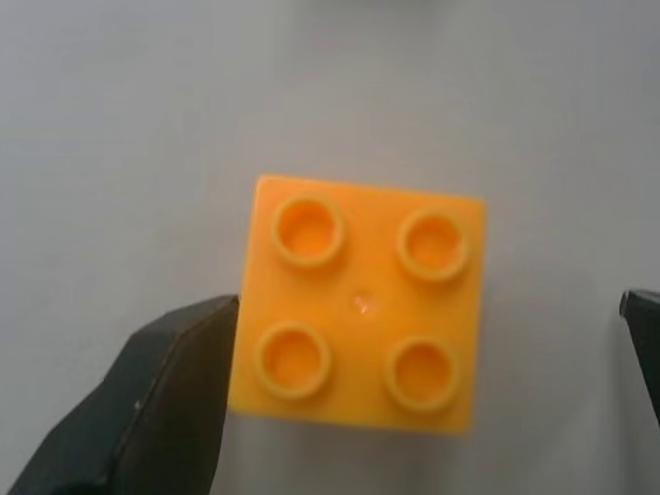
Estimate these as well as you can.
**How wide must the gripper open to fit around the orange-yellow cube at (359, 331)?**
3 cm or so.

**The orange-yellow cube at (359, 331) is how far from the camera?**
8 cm, roughly.

